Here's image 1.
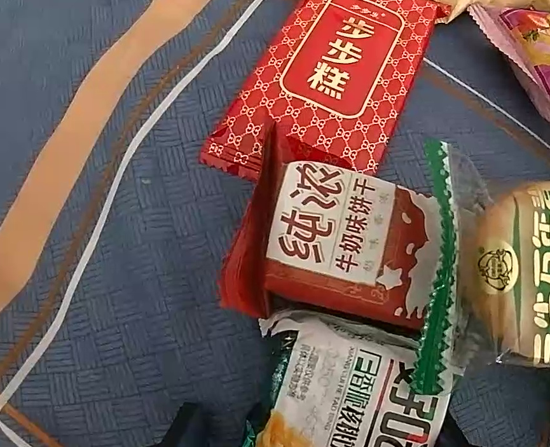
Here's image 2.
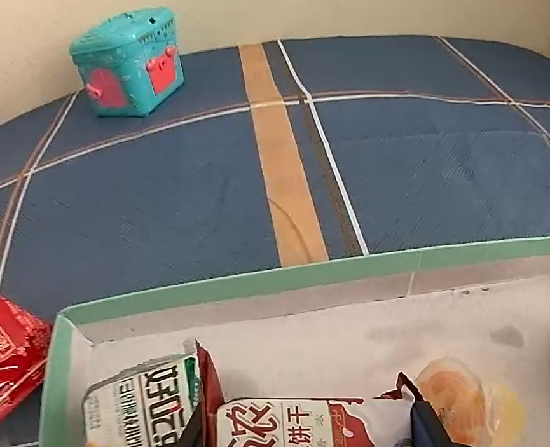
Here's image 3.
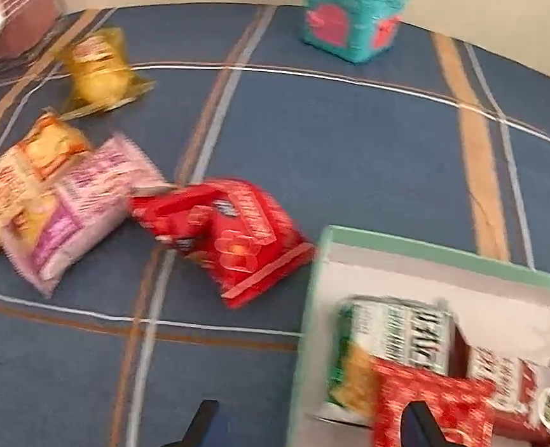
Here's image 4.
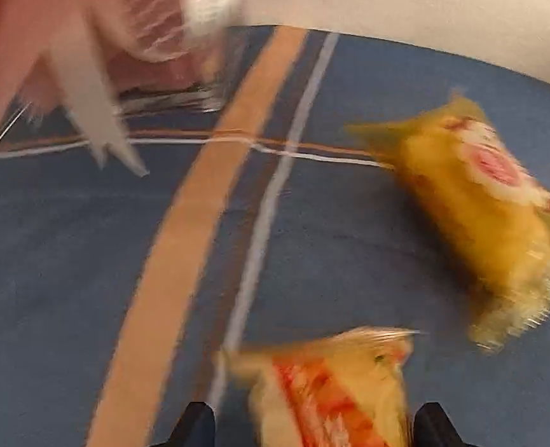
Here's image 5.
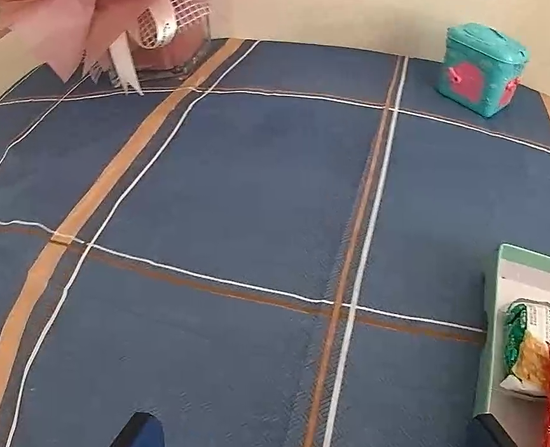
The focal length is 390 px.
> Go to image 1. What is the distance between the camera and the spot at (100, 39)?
15.5 centimeters
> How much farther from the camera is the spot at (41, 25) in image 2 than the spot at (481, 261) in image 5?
9.6 centimeters
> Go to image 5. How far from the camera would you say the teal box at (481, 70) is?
34.4 centimeters
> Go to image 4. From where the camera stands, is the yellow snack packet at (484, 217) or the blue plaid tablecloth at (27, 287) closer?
the yellow snack packet
